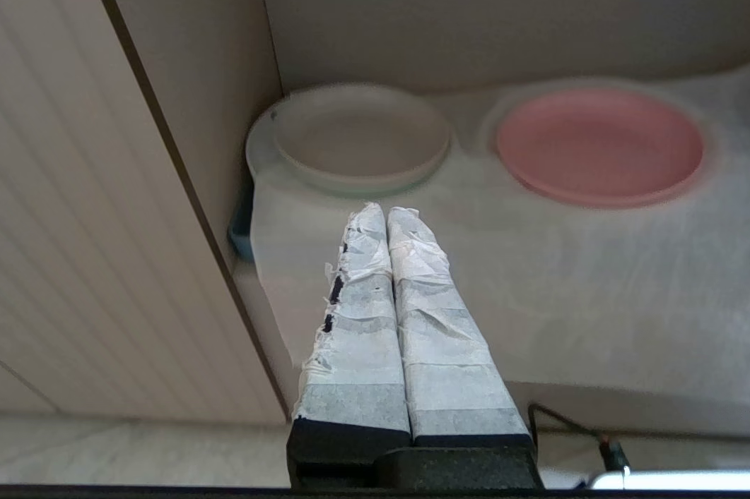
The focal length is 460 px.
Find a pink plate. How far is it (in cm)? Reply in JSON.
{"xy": [596, 145], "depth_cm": 48.4}
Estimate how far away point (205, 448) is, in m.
0.779
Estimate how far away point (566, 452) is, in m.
0.725
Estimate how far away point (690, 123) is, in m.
0.460
